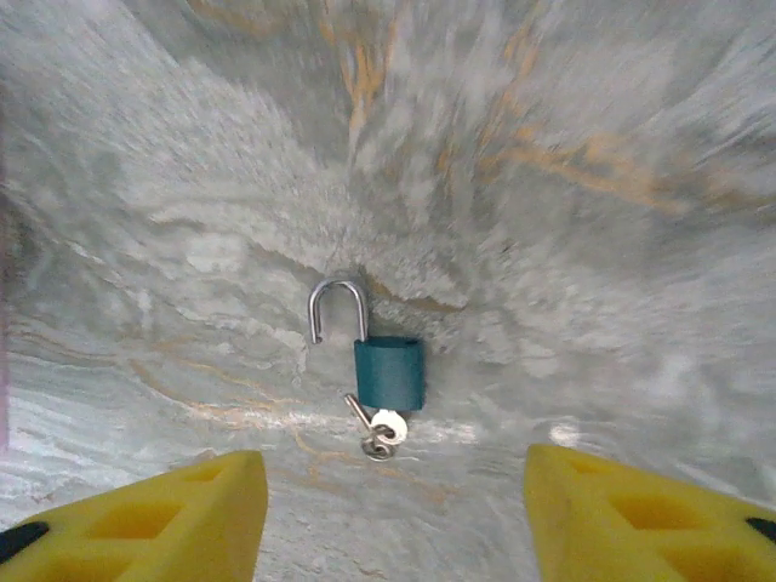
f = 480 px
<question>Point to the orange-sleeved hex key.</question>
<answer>no orange-sleeved hex key in view</answer>
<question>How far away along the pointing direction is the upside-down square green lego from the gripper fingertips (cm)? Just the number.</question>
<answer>upside-down square green lego not visible</answer>
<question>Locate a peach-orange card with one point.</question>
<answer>not in the image</answer>
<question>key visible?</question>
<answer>yes</answer>
